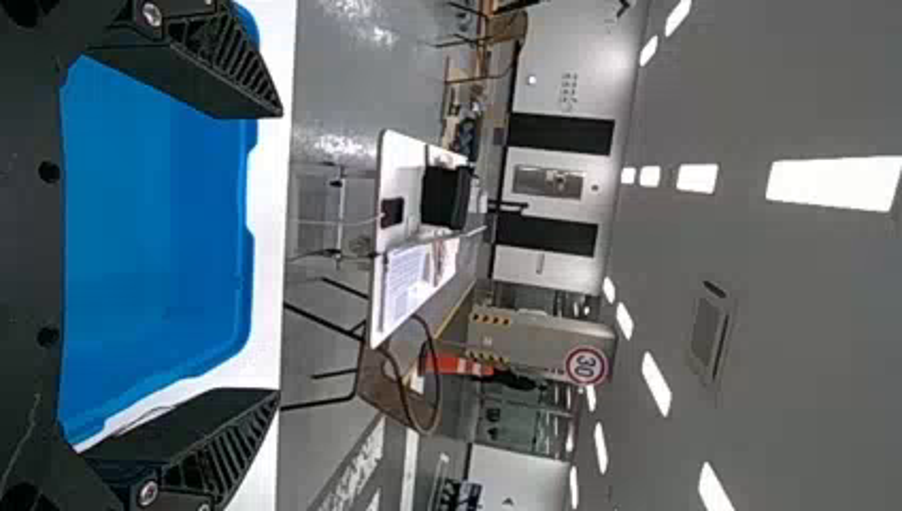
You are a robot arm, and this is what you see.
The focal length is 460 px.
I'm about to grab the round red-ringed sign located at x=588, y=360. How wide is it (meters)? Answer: 0.4 meters.
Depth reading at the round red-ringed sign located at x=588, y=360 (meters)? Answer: 4.9 meters.
